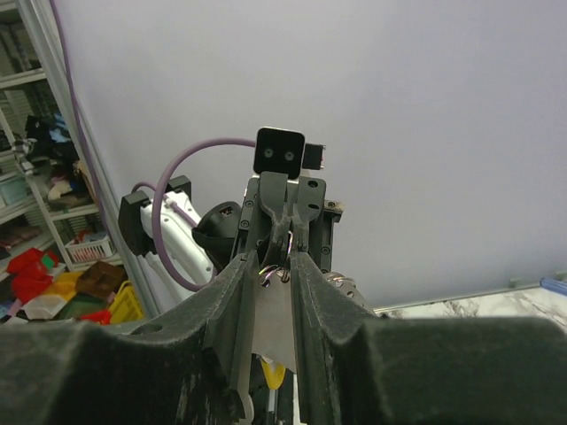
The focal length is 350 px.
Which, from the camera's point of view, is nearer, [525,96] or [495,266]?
[525,96]

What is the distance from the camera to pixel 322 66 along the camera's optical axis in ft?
2.099

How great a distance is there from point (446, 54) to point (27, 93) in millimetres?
2826

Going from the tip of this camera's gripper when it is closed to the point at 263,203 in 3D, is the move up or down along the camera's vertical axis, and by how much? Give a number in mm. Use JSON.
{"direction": "up", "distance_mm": 27}

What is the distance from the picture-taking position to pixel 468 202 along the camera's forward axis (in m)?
0.732

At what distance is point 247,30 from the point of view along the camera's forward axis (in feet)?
2.027

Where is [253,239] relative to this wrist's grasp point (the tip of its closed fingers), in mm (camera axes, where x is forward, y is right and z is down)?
(91, -16, -3)

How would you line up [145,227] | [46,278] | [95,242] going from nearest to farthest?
1. [145,227]
2. [46,278]
3. [95,242]

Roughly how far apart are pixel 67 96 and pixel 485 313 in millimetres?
916

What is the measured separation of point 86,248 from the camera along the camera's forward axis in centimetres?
230.0

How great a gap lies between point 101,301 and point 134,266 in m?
1.649

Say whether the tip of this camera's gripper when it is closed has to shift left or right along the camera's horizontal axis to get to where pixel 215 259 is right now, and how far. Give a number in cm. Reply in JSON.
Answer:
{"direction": "left", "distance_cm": 6.4}

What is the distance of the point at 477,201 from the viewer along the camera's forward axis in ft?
2.395

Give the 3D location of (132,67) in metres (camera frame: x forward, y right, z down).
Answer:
(0.644, -0.288, -0.276)

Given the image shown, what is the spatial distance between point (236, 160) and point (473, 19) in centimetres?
50.4

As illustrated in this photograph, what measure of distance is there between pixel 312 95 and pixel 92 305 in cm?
204.7

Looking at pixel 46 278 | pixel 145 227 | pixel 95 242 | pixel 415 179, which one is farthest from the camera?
pixel 95 242

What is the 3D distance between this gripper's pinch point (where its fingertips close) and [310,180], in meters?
0.126

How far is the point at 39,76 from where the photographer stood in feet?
6.834

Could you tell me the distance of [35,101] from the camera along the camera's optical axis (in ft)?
8.010

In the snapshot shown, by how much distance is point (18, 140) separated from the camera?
214.1cm

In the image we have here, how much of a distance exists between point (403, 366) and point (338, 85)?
0.677 m

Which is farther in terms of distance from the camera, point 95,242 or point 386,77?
point 95,242

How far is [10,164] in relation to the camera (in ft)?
7.169

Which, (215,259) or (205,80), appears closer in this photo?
(215,259)

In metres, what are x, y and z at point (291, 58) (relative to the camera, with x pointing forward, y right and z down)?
(0.635, 0.009, -0.287)

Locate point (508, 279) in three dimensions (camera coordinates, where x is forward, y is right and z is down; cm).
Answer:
(79.5, 51.3, 14.9)
